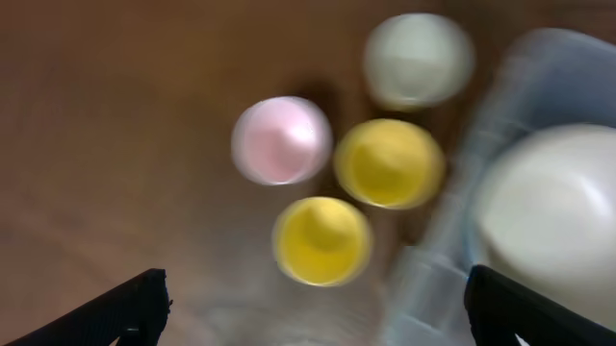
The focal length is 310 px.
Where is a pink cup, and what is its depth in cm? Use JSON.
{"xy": [281, 144], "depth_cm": 29.6}
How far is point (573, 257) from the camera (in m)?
0.300
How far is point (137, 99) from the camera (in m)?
0.383
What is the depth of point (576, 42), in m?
0.341
